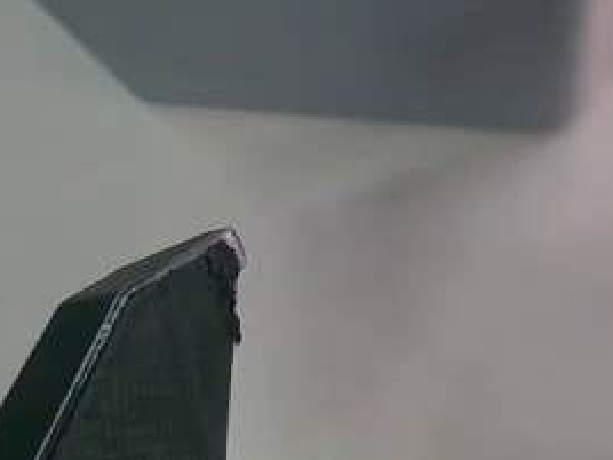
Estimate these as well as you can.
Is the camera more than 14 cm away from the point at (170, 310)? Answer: no
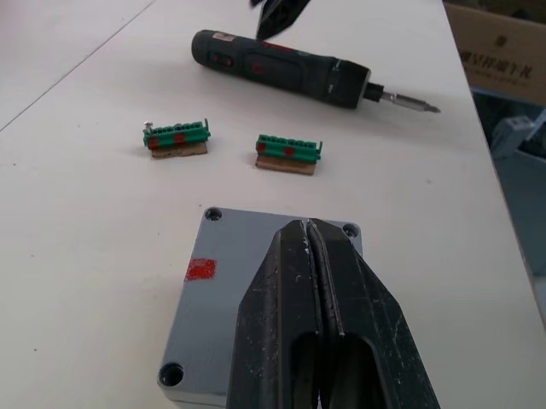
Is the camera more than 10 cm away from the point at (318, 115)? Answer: yes
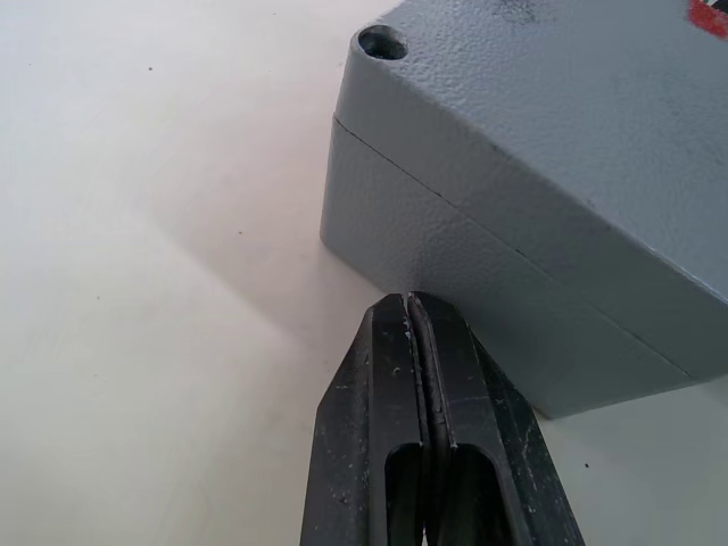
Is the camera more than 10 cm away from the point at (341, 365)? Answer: no
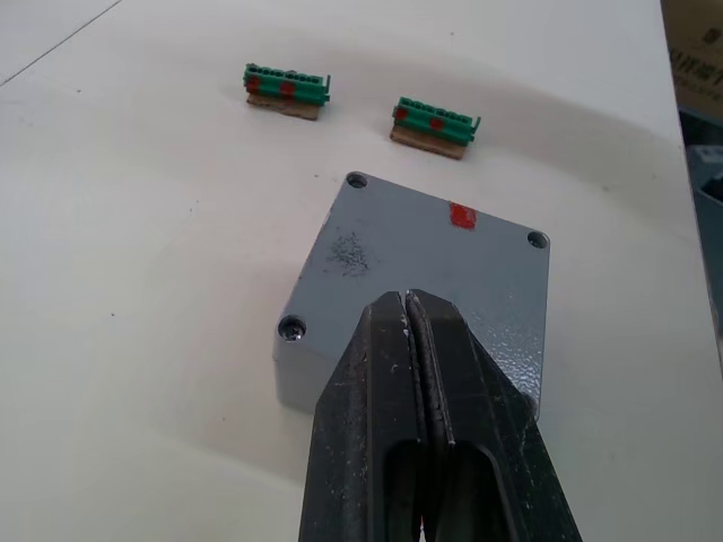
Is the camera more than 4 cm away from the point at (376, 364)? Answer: yes
